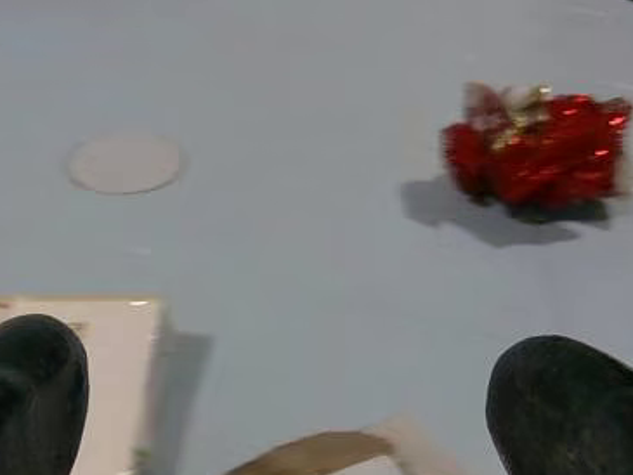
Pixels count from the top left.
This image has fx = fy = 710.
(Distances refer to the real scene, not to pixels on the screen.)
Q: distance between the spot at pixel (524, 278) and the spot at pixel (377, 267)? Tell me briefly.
approx 51 millimetres

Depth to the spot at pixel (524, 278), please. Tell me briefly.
I'd say 255 millimetres.

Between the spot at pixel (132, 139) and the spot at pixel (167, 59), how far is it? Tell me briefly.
82 millimetres

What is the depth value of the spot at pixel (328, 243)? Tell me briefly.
About 259 millimetres.

